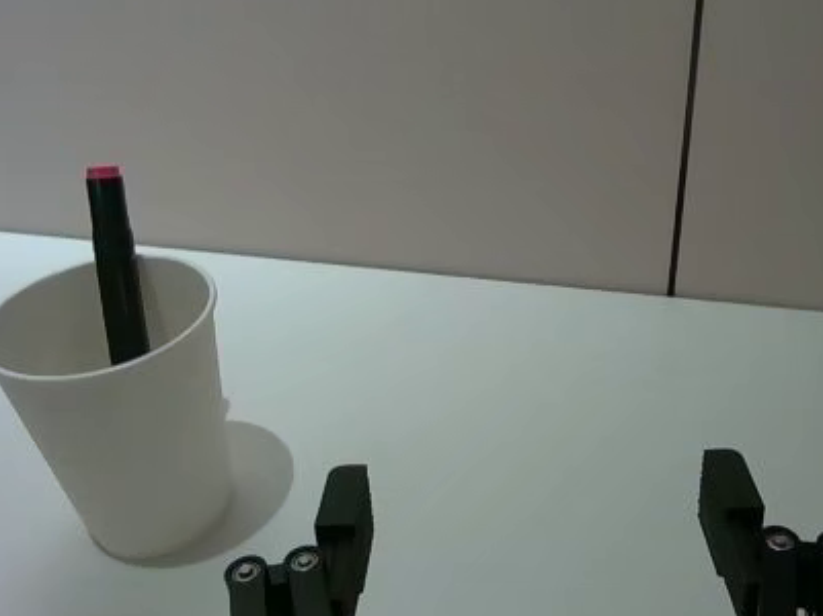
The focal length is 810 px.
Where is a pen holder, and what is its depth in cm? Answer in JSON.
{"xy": [130, 434], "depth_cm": 30.9}
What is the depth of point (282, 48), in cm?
50.2
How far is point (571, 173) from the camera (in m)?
0.50
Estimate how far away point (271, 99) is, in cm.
52.2
